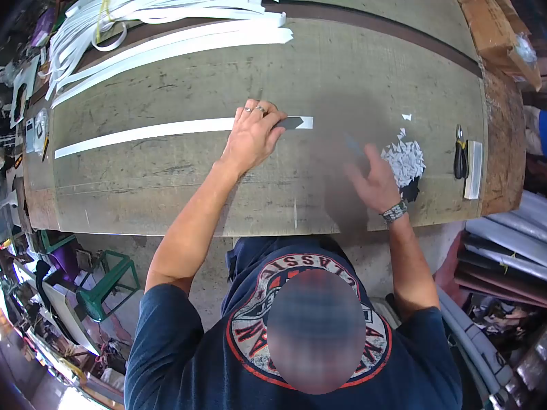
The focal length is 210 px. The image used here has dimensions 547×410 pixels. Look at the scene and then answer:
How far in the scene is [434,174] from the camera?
0.439 m

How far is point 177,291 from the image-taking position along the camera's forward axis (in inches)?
11.06

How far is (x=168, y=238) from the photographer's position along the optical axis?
307 mm

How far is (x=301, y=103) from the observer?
0.395 m

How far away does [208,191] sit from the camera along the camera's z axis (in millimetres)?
335

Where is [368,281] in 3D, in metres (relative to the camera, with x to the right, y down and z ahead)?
(0.781, 0.639, 1.529)

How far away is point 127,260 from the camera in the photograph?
136.1cm

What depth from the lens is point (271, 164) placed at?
1.402 feet

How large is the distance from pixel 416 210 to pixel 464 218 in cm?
26.1

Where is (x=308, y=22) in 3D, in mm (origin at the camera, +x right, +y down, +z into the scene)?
(77, -419, 341)

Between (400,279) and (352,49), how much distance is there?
0.499 meters

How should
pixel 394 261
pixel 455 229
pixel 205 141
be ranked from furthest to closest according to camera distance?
pixel 455 229 → pixel 205 141 → pixel 394 261

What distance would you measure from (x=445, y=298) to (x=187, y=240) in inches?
79.92

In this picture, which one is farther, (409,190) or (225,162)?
(409,190)

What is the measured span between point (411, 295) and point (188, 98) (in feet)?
1.953

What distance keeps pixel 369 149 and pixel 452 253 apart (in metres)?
2.017

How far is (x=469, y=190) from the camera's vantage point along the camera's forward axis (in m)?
0.427

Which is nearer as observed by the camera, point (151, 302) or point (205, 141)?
point (151, 302)

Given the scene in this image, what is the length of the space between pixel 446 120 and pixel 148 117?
761mm

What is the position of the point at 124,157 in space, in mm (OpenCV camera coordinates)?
(-356, -112, 401)

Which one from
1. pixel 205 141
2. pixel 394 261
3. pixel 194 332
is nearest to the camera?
pixel 194 332

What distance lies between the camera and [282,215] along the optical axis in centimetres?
45.6

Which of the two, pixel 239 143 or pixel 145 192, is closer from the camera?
pixel 239 143
